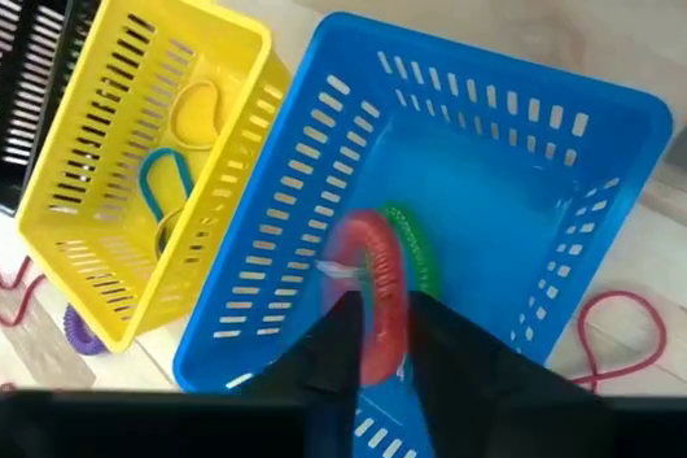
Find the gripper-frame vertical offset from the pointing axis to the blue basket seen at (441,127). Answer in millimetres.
up: 36 mm
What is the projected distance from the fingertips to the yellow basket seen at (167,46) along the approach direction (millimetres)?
160 mm
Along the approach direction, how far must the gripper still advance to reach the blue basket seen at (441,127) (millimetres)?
87 mm
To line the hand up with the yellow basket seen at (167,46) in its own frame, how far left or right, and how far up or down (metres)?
left: 0.110 m and up: 0.073 m
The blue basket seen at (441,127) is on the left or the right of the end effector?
right
